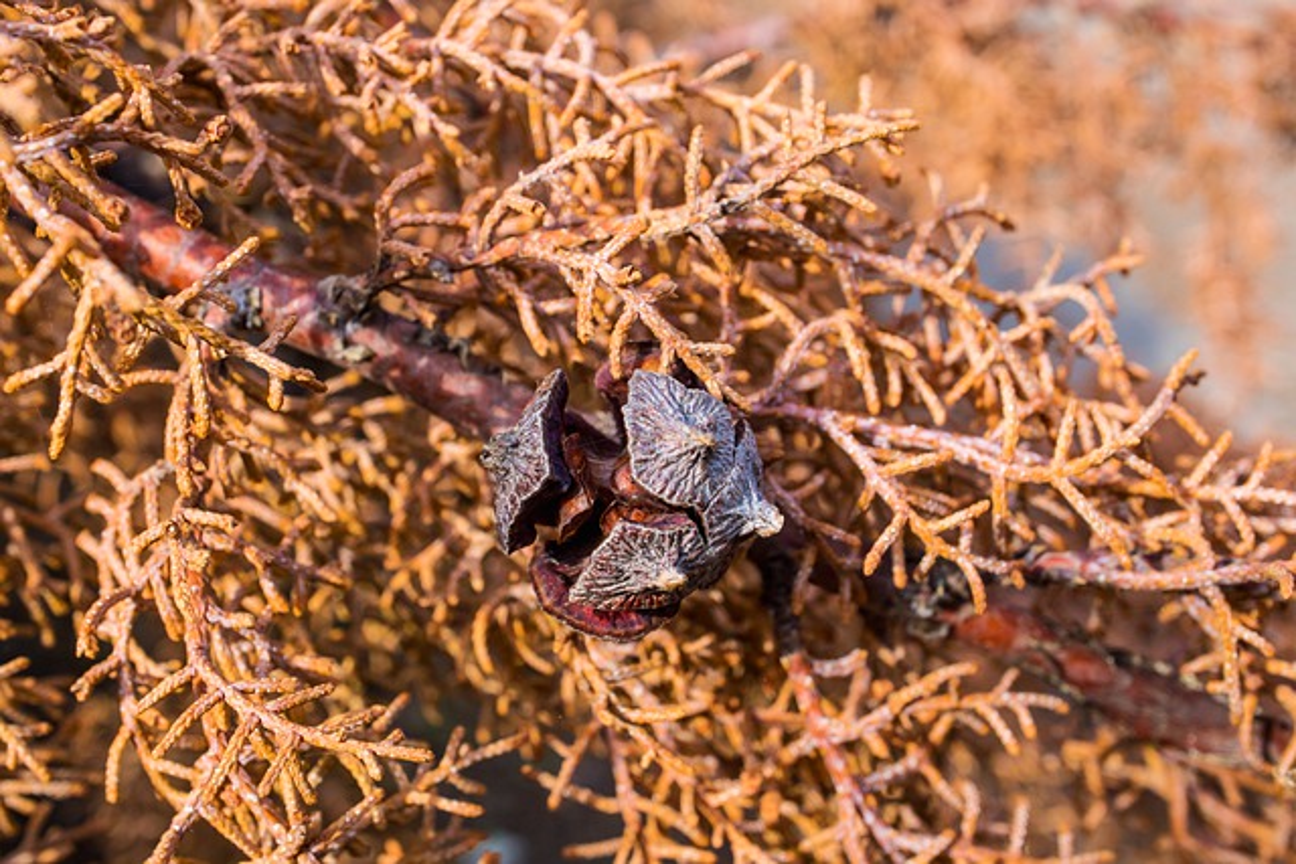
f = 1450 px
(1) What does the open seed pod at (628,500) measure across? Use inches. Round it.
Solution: Best guess: 1 inch.
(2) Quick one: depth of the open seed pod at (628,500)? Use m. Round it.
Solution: Approximately 0.13 meters.
